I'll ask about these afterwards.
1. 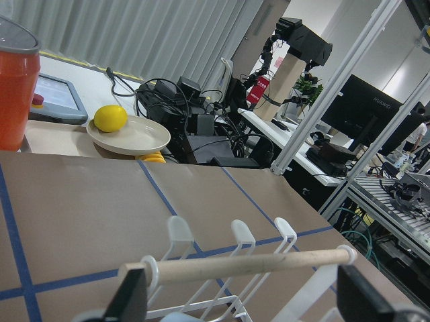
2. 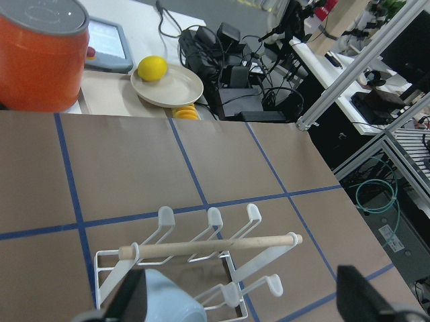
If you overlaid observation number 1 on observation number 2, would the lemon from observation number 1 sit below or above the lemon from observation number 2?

below

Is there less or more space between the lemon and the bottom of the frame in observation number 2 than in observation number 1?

more

